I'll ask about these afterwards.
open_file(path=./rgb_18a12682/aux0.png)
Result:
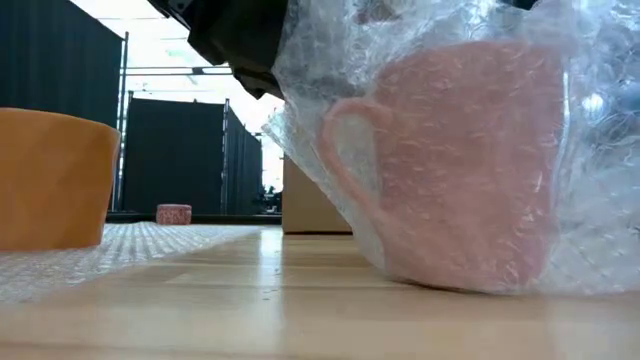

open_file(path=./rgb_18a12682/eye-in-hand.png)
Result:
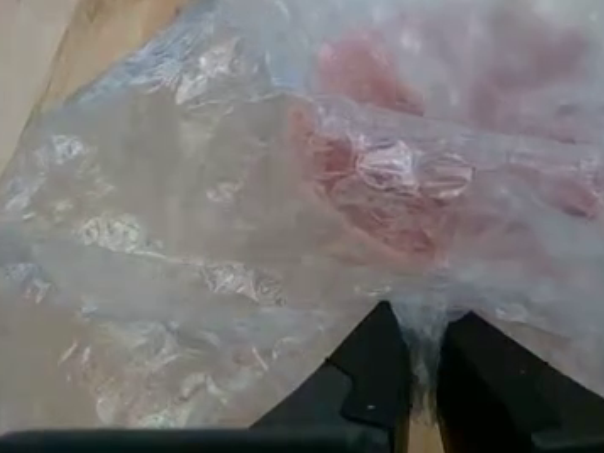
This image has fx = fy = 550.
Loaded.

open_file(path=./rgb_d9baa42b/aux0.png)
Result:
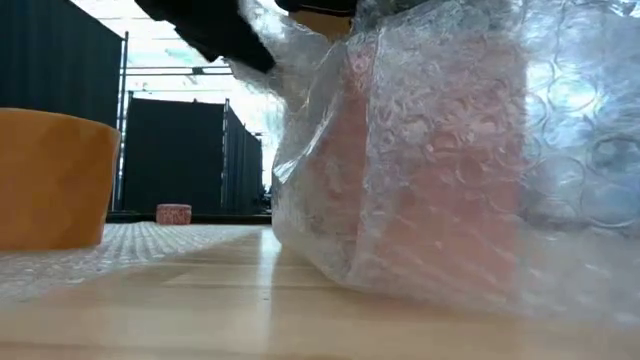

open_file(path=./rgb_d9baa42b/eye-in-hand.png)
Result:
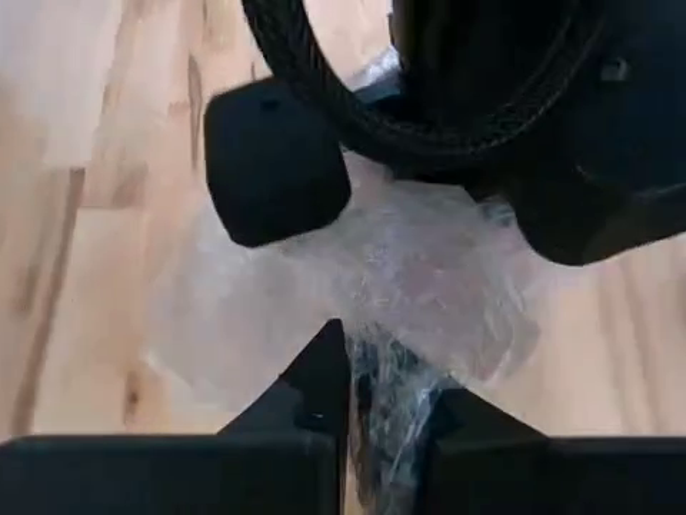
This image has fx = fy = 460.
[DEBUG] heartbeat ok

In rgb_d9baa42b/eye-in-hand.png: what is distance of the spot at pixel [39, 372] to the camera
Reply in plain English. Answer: The distance from the camera to the spot at pixel [39, 372] comes out to 228 mm.
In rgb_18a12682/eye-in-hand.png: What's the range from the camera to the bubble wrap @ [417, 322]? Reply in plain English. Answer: The camera depth at the bubble wrap @ [417, 322] is 93 mm.
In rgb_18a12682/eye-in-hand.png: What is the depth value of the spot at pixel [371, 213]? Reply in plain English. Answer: Along the camera's viewing axis, the spot at pixel [371, 213] is 162 mm out.
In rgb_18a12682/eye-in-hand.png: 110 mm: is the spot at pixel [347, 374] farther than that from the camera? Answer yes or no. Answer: No.
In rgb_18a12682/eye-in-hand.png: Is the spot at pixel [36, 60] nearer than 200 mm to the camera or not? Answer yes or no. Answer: No.
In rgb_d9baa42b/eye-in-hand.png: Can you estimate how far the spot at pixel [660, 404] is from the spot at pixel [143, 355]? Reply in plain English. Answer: The direct distance between the spot at pixel [143, 355] and the spot at pixel [660, 404] works out to 254 mm.
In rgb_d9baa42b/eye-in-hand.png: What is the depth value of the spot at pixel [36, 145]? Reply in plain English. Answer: The camera sees the spot at pixel [36, 145] at a depth of 289 mm.
